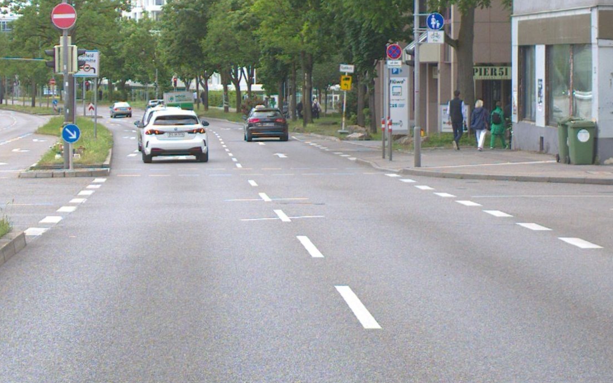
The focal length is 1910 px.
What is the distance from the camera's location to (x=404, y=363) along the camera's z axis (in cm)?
1148

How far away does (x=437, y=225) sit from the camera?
81.2 ft

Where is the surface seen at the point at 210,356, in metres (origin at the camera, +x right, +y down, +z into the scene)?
(-0.58, 1.00, 11.67)

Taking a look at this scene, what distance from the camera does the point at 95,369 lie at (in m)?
11.1

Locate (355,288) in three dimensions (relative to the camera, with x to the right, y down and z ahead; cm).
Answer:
(41, 81, 1610)

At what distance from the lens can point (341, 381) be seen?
35.6 ft

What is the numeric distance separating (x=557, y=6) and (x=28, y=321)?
39.1 meters

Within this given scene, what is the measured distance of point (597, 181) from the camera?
37934mm

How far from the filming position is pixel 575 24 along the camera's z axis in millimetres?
48317

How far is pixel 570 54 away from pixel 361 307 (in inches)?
1432

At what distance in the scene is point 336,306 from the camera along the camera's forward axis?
14739mm

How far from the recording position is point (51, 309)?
1412cm

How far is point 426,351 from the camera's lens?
12.1 metres

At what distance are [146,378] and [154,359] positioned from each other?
86cm

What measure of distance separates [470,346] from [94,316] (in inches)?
114

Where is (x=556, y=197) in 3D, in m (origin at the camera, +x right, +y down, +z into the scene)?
(4.20, 0.11, 32.42)

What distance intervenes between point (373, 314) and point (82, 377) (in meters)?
3.85
